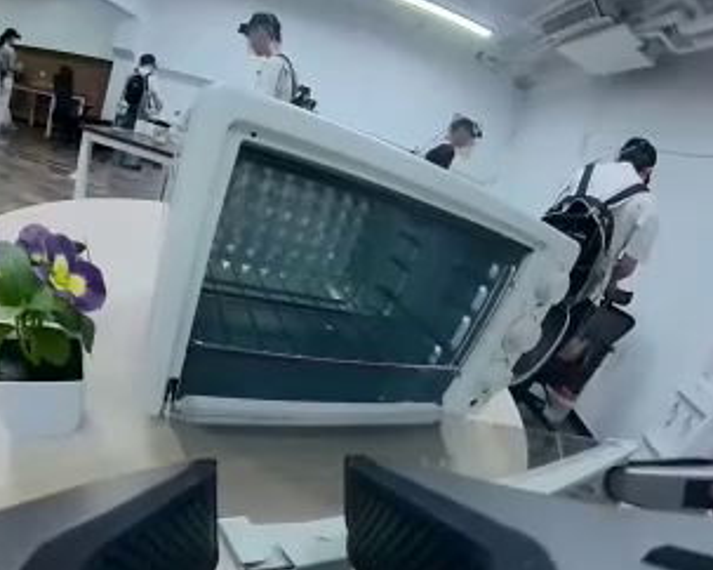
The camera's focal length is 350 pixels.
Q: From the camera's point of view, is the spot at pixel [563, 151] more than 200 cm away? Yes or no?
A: yes
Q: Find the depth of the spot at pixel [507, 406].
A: 0.588 m
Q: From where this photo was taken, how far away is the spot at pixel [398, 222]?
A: 0.548 m
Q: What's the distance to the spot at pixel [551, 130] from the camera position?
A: 4.012 m
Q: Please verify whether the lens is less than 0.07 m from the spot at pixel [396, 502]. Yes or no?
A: no
